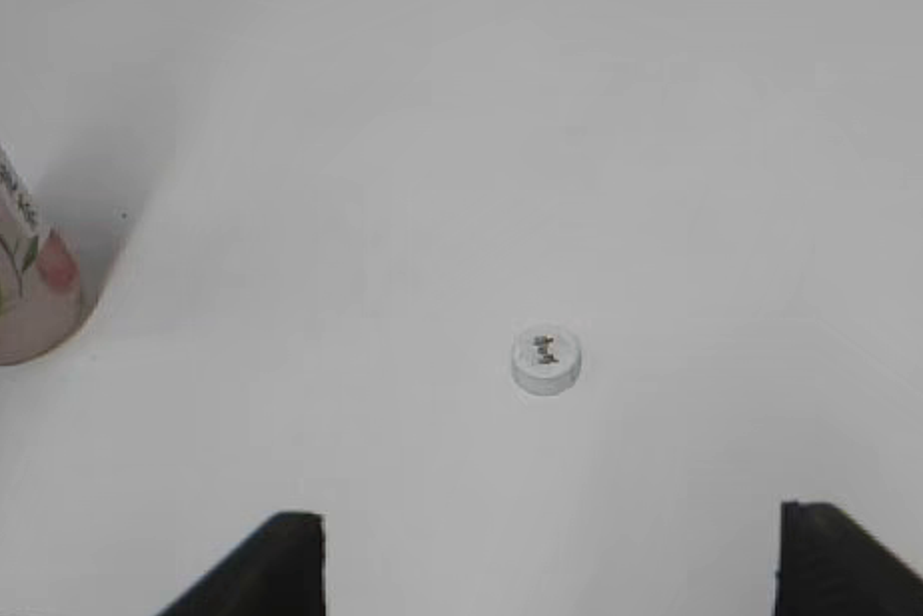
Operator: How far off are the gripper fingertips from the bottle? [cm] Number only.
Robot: 36.4
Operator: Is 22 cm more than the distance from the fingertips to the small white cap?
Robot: Nope
